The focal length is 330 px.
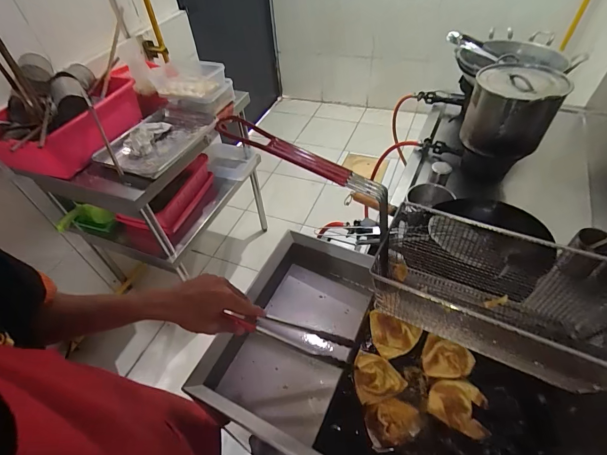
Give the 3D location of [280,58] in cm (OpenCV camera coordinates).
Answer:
(-15.8, -111.3, 216.3)

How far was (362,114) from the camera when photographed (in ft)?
8.180

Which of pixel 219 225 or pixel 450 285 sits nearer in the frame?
pixel 450 285

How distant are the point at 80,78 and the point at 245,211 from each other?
1062mm

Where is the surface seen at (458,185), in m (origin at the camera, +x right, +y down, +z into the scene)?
(0.555, -0.152, 1.212)

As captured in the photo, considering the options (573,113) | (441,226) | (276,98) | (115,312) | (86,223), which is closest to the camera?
(115,312)

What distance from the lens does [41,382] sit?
23.8 centimetres

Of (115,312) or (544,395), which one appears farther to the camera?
(544,395)

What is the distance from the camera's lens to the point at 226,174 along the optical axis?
1.399m

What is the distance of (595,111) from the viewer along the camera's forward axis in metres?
1.299

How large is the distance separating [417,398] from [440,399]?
0.144ft

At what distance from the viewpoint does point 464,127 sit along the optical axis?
1.089m

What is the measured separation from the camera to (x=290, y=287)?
75.7 centimetres

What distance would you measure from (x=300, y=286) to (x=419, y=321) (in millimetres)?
285

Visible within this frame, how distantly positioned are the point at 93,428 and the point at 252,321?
0.828 feet

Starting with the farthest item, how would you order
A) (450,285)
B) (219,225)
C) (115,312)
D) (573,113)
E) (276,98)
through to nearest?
(276,98) → (219,225) → (573,113) → (450,285) → (115,312)

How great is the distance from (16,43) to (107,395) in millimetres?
1233

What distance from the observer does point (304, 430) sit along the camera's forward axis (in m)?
0.553

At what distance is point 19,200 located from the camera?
1093mm

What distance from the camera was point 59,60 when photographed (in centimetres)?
105.5

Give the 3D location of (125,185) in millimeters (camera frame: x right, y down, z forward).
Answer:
(-531, -126, 948)

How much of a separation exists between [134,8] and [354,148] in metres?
1.751

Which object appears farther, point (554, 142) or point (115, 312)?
point (554, 142)
